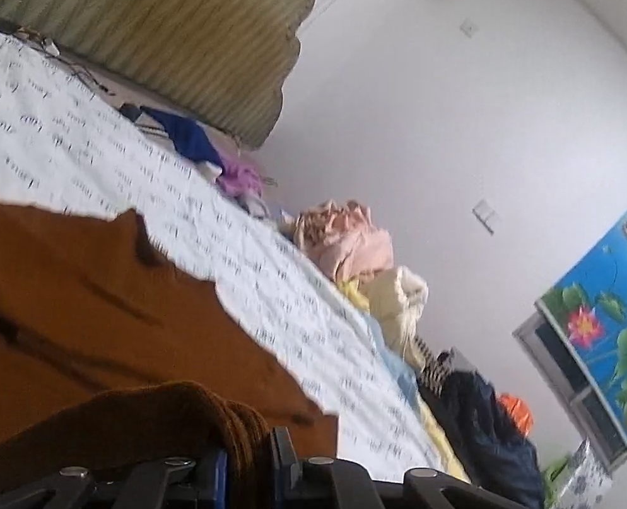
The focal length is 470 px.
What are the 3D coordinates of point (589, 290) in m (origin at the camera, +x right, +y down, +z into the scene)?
(1.536, 0.139, 2.289)

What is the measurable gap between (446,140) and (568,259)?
0.925 metres

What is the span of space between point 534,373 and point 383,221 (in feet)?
3.938

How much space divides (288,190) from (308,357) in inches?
78.94

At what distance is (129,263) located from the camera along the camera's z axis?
46.0 centimetres

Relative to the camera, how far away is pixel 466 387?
131.6cm

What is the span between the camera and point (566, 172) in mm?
2337

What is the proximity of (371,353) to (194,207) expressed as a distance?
1.518 feet

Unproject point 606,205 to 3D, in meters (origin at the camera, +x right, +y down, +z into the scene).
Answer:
(1.646, -0.328, 2.270)

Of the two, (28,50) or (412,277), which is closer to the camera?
(28,50)

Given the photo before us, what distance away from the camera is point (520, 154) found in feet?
7.869

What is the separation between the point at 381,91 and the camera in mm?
2539

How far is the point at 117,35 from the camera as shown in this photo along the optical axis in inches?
47.42

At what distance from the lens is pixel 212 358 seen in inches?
18.33

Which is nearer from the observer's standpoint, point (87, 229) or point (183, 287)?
point (87, 229)

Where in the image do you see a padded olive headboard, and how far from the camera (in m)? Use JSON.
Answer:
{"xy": [152, 7], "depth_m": 1.219}

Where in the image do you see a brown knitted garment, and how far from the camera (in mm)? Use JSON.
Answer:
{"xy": [77, 316], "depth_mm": 327}

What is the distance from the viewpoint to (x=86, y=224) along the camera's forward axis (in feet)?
1.435
